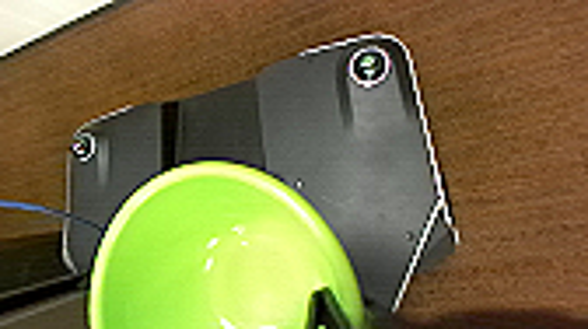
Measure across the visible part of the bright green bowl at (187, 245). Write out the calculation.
Physical size ≈ 10.9 cm
Edges: (99, 245), (341, 245)
Apparent size = 341 - 99 = 242 px
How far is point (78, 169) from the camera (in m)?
0.610
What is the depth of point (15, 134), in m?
0.982
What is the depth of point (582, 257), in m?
0.470
